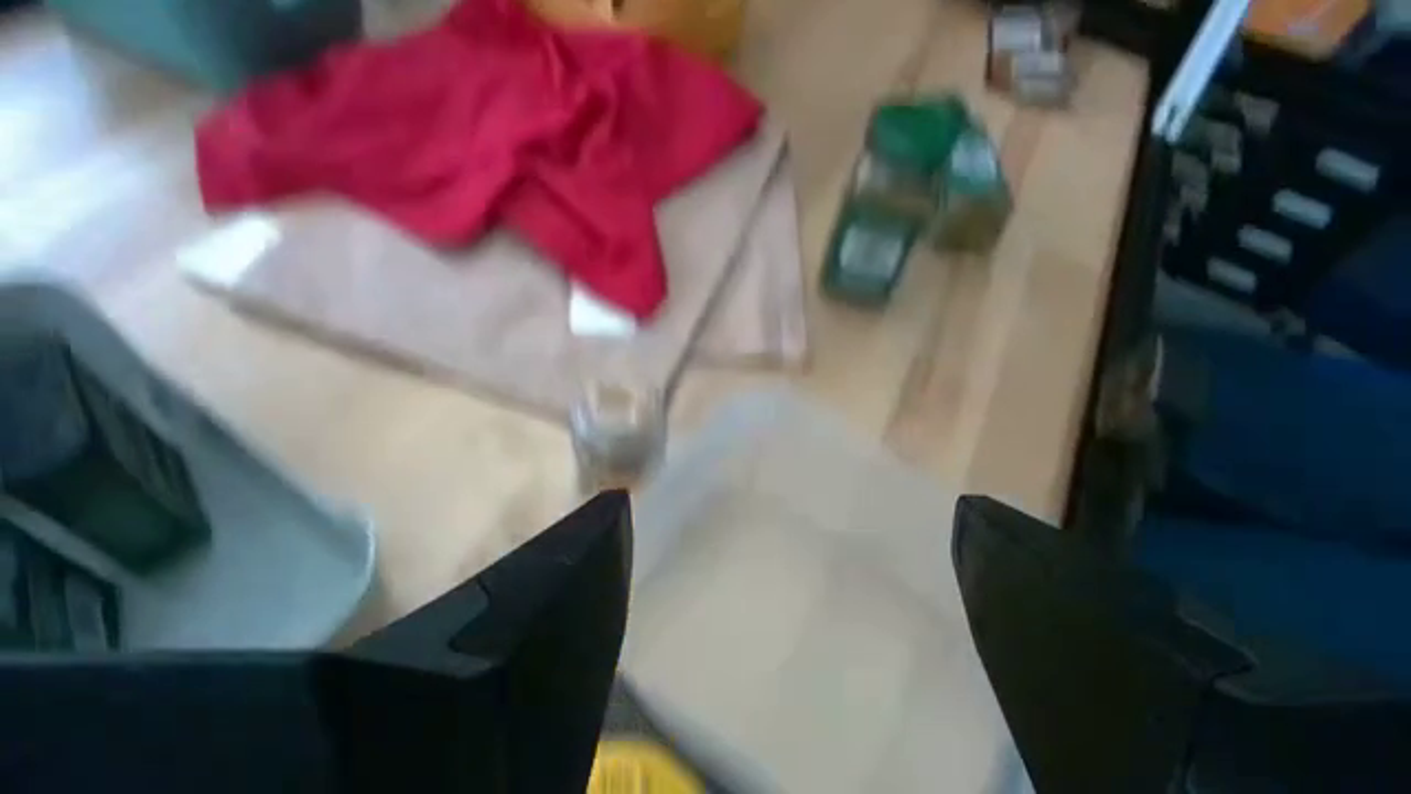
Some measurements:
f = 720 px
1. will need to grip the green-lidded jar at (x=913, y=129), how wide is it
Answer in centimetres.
4.2
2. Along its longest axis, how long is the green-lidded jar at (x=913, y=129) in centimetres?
10.9
